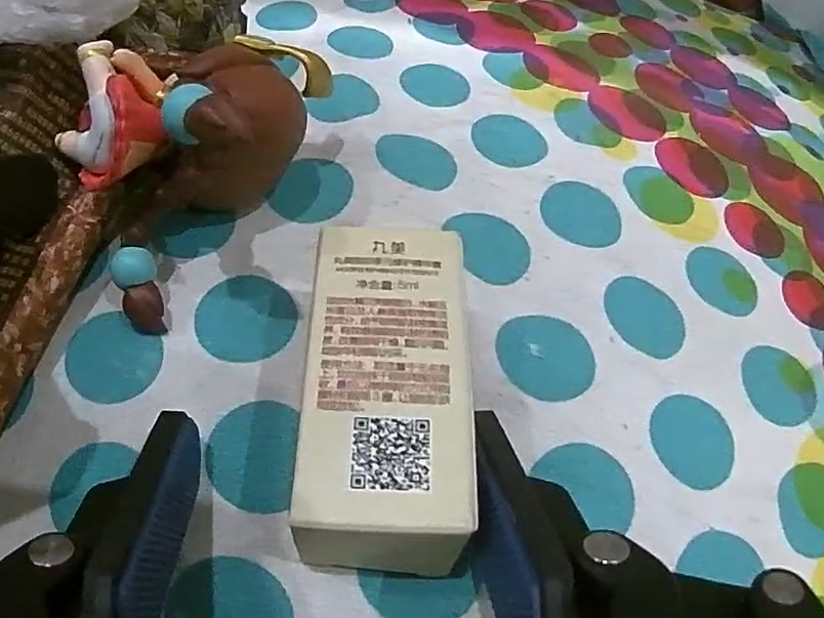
Down or up: in the picture, where is the polka-dot cloth at (584, 209) compared with the cream carton at (386, 394)?
up
To get to the small figurine, must the polka-dot cloth at (584, 209) move right or left in the picture?
left
The polka-dot cloth at (584, 209) is the target. Does the cream carton at (386, 394) need to go farther from the camera or closer to it to reach it? Answer with one word.
farther
Horizontally in the photo, is the path from the cream carton at (386, 394) to the polka-dot cloth at (584, 209) to the right or to the left?
right
To get the cream carton at (386, 394) onto the small figurine, is the required image direction down or up?
up
is the cream carton at (386, 394) too wide for a gripper opening of 18 mm?
Yes.
